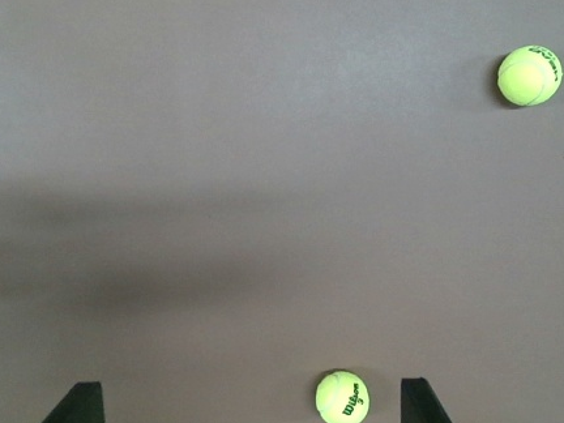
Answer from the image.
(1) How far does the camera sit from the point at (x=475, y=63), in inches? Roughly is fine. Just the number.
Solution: 24
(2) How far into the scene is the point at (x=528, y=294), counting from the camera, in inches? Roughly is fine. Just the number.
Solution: 26
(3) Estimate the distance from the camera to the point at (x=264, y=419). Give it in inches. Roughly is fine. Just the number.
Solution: 27
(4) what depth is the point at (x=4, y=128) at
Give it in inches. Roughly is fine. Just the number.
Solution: 25
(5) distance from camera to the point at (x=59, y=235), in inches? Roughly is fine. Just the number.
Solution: 26
